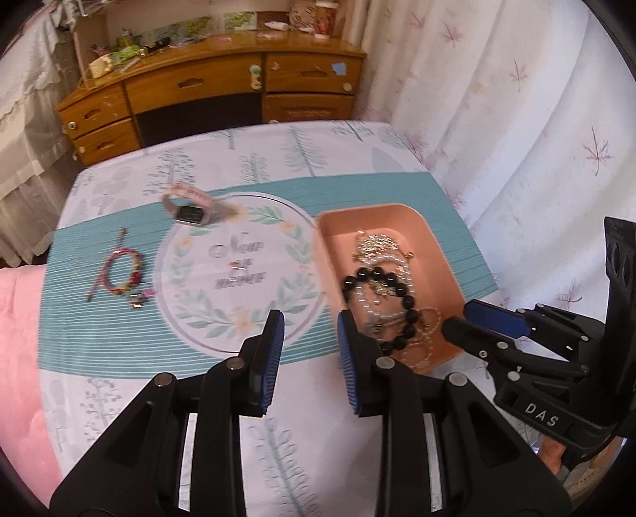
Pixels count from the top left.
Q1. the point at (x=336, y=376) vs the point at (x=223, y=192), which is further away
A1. The point at (x=223, y=192)

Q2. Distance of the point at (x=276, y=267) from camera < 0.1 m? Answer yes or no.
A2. No

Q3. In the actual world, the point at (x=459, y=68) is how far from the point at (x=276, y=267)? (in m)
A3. 0.546 m

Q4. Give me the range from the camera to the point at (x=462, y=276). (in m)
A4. 0.279 m

